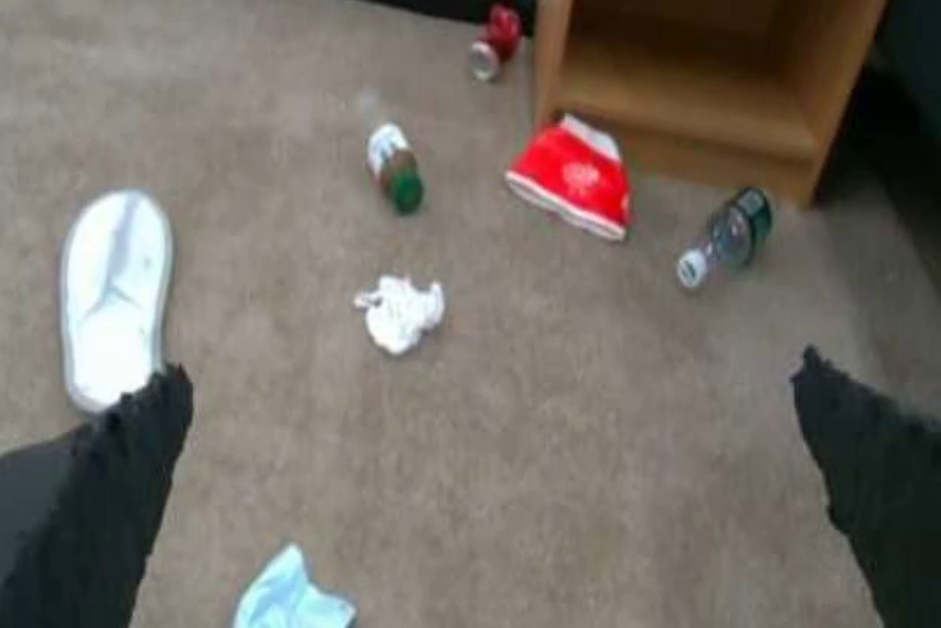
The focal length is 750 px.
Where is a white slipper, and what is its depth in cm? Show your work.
Pixel: (117, 293)
Edges: (60, 301), (166, 301)
Apparent span = 166 - 60 = 106 px
Physical span ≈ 10.0 cm
Depth = focal length · physical span / apparent span = 750 · 10.0 / 106 = 70.8 cm
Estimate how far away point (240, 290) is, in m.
0.81
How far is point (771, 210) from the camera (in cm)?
94.8
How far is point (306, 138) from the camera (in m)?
1.00
